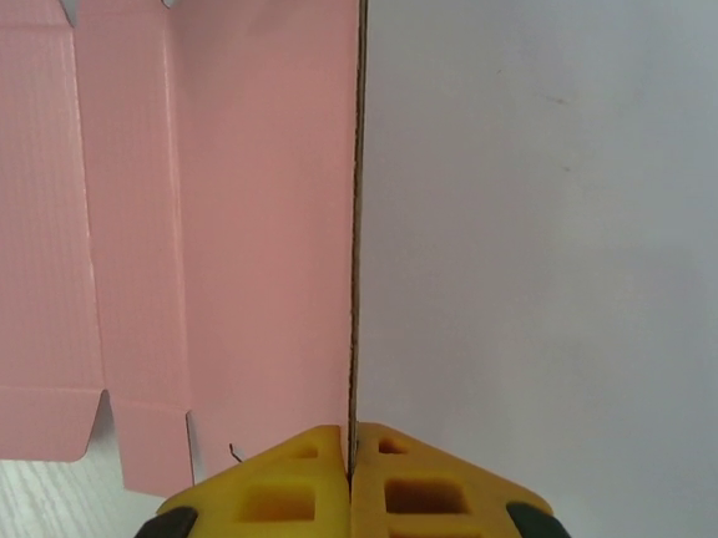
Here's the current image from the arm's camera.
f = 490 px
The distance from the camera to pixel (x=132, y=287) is 18 cm.
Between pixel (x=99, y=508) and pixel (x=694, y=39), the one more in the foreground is pixel (x=99, y=508).
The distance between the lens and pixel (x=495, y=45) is 27 cm.
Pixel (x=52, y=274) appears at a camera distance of 18 cm.
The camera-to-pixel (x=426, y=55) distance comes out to 27 cm.
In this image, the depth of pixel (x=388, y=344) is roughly 25 cm.
